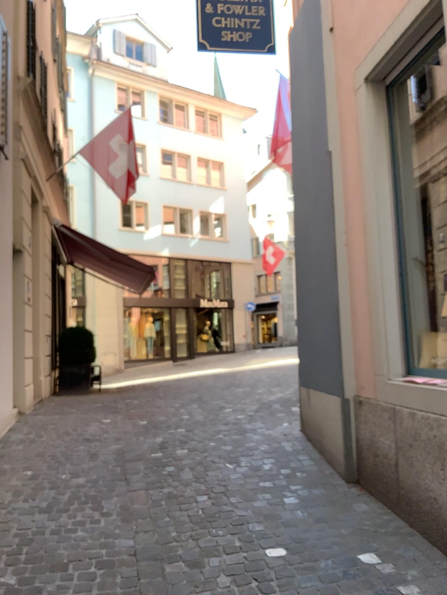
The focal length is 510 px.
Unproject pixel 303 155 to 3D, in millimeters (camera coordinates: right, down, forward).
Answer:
(680, -1215, 4353)

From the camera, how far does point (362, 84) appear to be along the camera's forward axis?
353 centimetres

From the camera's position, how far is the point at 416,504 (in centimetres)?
283

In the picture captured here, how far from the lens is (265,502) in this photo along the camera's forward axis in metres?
3.34

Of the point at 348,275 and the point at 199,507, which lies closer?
the point at 199,507

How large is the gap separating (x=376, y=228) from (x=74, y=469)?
2.89 meters

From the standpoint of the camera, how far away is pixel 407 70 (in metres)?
3.27

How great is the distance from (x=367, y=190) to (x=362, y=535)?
2.15 meters

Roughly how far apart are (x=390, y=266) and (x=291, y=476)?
169 centimetres

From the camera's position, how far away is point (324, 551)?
2.69 m

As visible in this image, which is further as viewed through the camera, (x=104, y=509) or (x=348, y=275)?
(x=348, y=275)

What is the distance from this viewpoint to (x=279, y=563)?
260 centimetres

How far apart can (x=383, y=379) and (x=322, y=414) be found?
42.6 inches

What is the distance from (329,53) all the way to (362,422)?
9.18 ft

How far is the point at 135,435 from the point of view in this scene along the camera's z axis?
486 cm

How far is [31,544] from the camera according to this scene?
2819 millimetres

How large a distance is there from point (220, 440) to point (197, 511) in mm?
1420

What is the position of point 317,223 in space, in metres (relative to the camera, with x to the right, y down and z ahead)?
(0.78, -0.61, 4.23)

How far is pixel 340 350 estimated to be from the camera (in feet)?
12.6

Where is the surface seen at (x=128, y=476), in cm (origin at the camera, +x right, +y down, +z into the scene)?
(-72, 135, 386)
